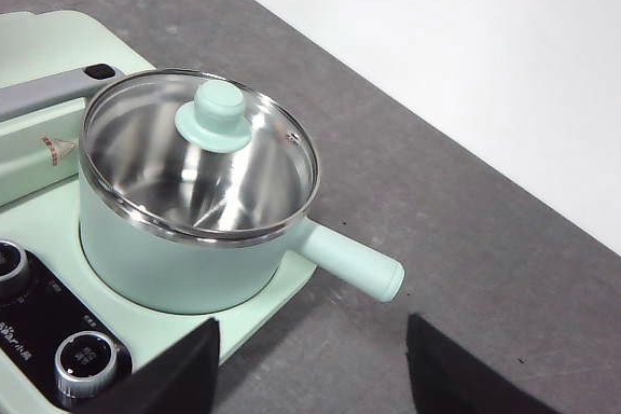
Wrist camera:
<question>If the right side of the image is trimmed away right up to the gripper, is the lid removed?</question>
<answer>No</answer>
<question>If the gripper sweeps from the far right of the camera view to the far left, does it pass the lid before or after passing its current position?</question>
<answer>After</answer>
